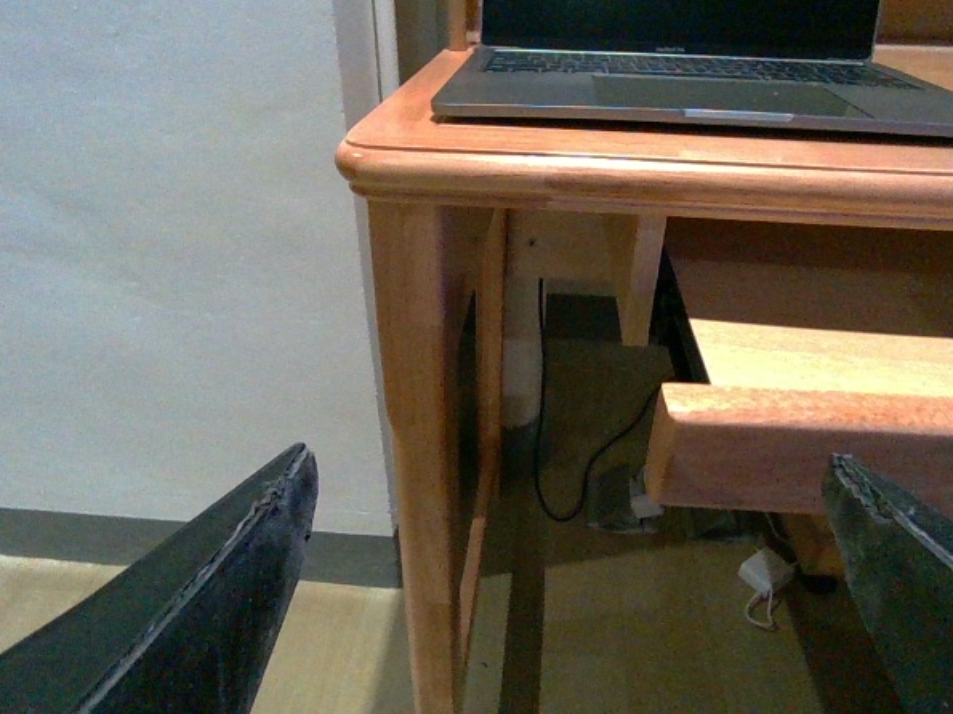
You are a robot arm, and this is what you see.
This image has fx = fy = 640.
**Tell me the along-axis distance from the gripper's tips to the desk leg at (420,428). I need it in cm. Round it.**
23 centimetres.

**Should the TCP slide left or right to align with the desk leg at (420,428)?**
Left.

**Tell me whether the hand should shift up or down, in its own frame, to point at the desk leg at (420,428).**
Down.

